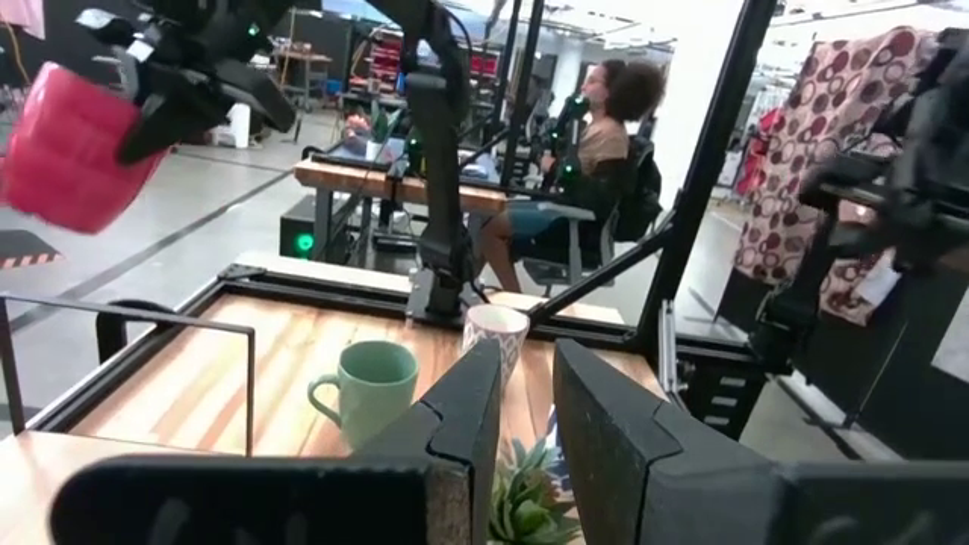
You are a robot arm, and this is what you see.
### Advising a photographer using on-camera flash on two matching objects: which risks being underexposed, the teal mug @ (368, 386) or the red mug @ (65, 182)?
the teal mug

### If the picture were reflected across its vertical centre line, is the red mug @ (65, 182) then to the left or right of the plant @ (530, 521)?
right

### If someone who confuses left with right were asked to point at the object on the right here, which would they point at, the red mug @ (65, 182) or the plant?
the red mug

